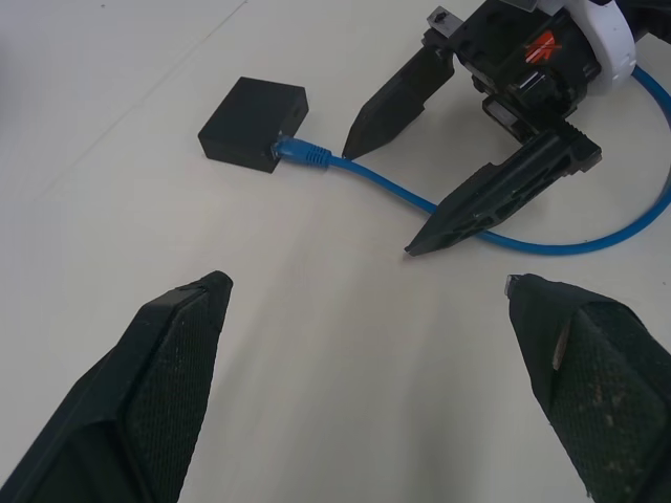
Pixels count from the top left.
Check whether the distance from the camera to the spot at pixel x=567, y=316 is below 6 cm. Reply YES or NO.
NO
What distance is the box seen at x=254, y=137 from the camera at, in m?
0.22 m
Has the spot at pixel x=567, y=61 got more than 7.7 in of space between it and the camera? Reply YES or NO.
NO
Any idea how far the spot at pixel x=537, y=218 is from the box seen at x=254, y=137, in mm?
150 mm
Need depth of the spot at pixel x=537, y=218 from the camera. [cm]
20 cm
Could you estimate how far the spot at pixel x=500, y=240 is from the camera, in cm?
19 cm
